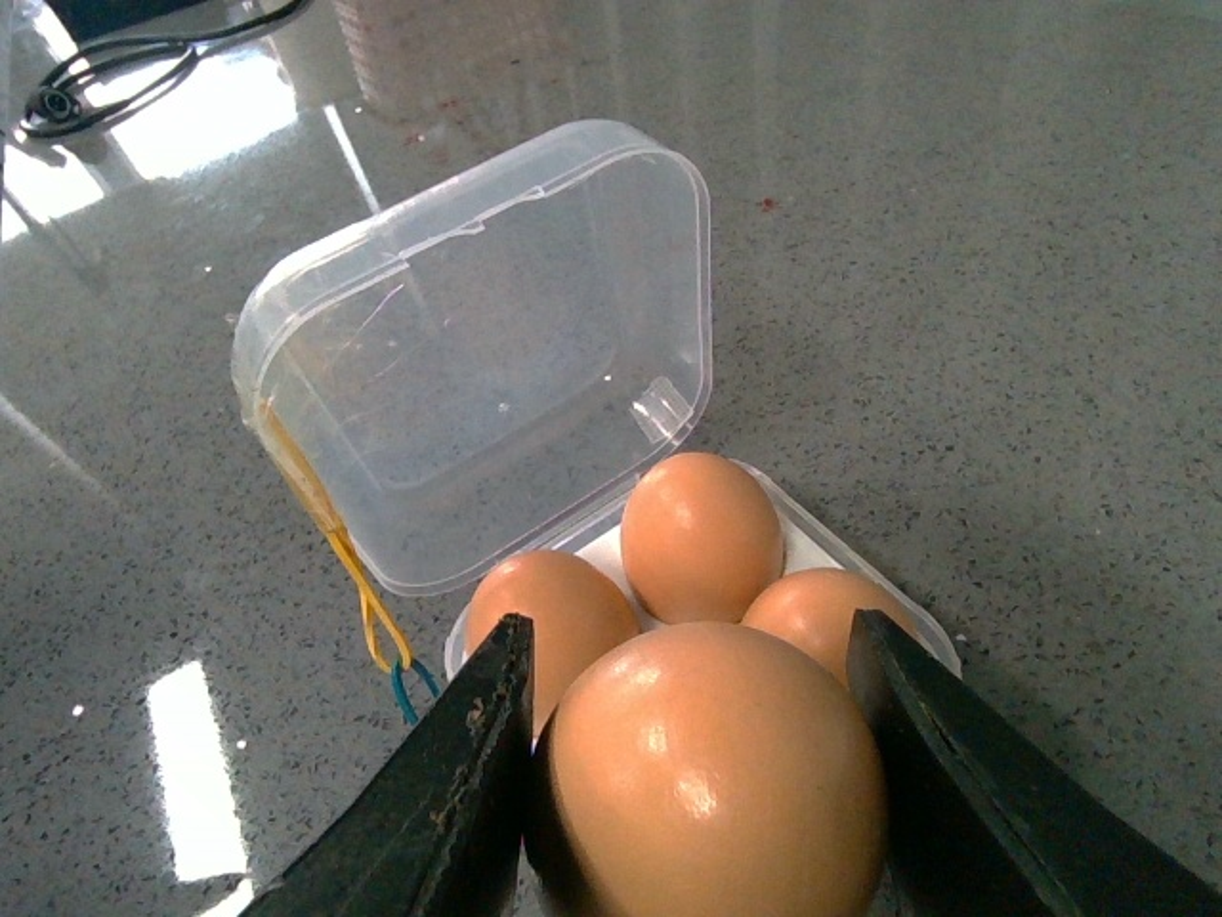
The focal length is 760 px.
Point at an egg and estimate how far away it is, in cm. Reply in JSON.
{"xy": [711, 765], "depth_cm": 7.6}
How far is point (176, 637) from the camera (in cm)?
25.5
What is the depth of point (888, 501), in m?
0.236
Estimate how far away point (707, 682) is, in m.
0.082
